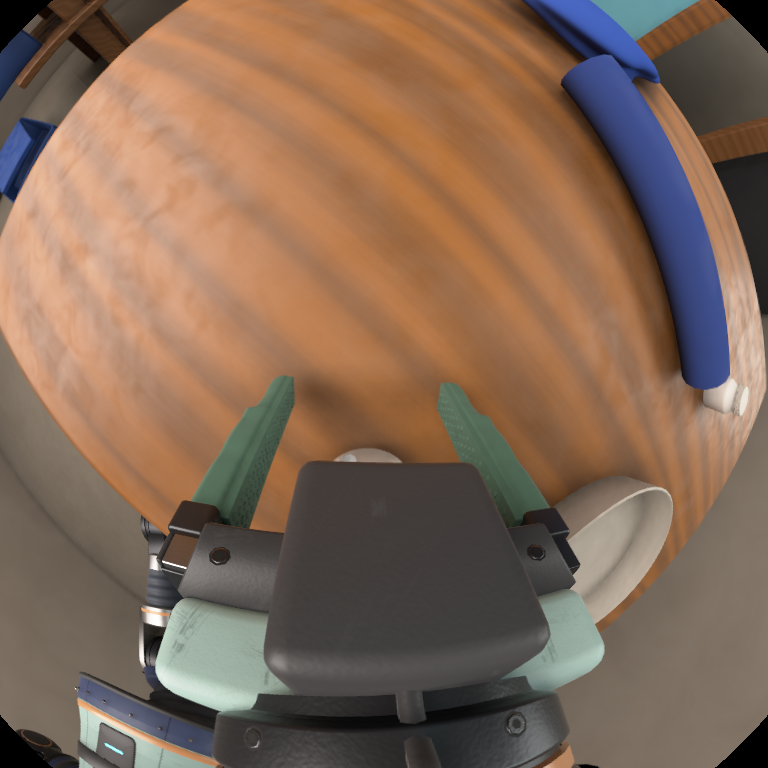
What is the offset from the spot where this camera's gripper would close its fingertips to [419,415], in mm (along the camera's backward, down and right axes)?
(-21, 15, 31)

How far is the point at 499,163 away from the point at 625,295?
145mm

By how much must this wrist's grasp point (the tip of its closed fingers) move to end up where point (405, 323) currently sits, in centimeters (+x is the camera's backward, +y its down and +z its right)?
(-0.7, -4.0, 2.2)

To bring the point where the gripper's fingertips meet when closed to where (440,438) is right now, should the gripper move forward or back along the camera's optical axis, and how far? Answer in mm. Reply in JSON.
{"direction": "forward", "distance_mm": 27}

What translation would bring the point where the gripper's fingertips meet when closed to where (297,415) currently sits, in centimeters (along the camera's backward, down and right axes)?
(-1.3, 1.4, -4.4)

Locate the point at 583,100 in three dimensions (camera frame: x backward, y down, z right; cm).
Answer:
(-12.6, -22.0, 15.5)

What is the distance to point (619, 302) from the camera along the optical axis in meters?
0.189

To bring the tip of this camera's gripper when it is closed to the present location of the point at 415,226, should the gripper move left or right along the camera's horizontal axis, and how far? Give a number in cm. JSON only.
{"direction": "right", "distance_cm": 2.8}

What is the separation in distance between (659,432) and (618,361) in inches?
4.84

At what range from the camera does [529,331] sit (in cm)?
18.5

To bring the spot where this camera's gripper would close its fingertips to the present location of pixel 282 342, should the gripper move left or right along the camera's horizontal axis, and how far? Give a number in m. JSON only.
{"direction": "left", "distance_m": 0.050}

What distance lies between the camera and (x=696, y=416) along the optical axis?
0.773ft

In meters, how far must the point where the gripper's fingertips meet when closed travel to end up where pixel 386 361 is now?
0.024

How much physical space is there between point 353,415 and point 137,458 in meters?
0.173

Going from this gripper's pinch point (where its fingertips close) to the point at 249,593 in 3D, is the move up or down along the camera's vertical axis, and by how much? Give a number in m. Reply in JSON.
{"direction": "down", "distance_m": 0.033}

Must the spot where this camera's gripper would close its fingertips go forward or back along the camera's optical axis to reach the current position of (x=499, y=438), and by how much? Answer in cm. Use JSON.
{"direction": "back", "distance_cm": 5.1}

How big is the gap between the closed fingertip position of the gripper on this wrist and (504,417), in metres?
0.098

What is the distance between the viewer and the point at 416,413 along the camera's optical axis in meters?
0.189

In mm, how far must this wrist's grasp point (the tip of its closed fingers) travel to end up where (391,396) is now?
22

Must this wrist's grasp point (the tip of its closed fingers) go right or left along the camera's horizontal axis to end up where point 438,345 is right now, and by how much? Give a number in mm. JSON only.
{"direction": "right", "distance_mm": 42}
